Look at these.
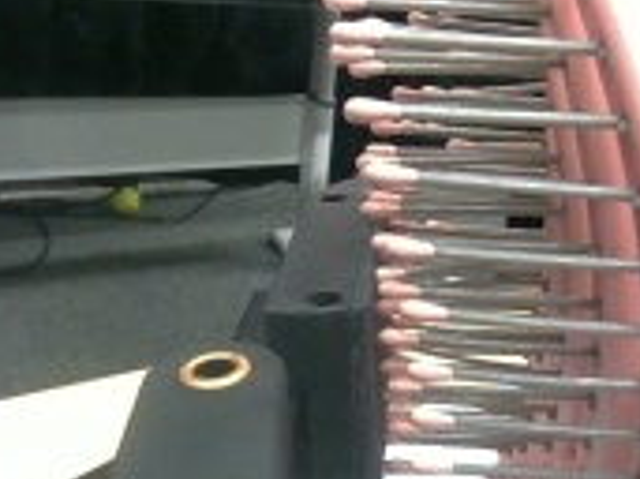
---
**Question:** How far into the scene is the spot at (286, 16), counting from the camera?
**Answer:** 1.69m.

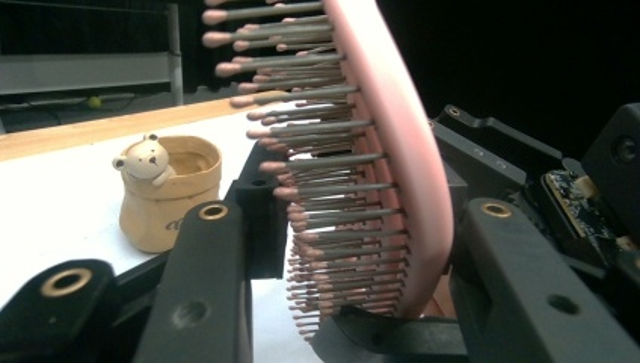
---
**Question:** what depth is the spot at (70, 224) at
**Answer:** 0.29m.

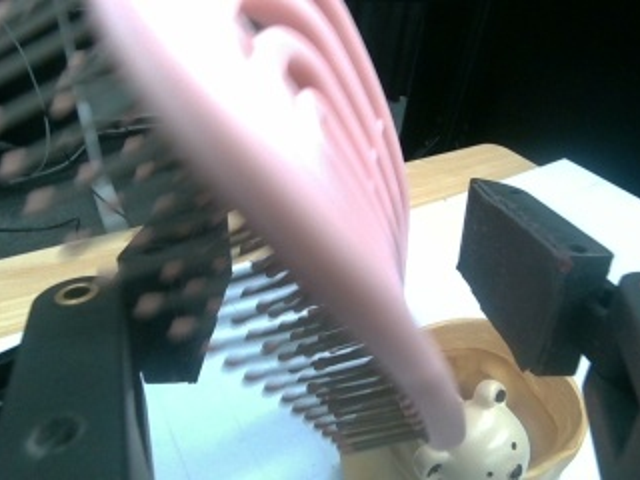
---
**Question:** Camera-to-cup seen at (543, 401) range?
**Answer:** 0.17m.

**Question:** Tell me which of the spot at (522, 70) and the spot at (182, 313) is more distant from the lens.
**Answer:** The spot at (522, 70).

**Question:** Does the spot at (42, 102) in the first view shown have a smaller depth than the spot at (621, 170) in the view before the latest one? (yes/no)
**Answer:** No.

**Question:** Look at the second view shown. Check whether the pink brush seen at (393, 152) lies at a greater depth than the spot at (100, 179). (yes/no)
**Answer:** No.

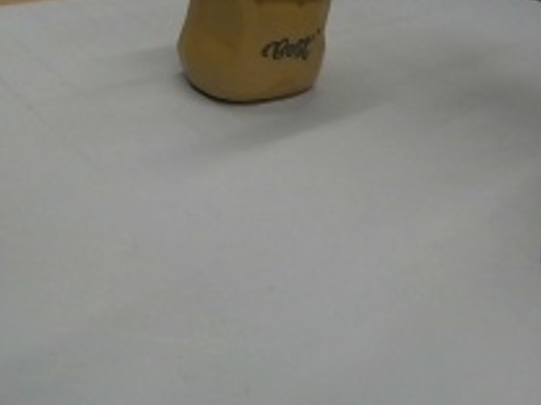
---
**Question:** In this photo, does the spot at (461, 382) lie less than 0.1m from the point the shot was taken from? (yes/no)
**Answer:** No.

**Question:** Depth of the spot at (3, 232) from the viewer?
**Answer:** 0.21m.

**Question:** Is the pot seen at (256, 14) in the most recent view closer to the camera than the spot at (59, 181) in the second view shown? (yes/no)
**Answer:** Yes.

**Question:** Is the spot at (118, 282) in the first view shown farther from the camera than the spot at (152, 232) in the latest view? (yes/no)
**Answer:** Yes.

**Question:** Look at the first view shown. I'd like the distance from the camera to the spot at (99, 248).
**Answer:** 1.91m.

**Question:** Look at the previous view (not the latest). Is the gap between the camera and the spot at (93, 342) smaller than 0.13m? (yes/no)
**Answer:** Yes.

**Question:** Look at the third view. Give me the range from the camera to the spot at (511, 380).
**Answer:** 0.19m.

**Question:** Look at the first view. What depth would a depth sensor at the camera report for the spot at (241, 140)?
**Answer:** 1.76m.

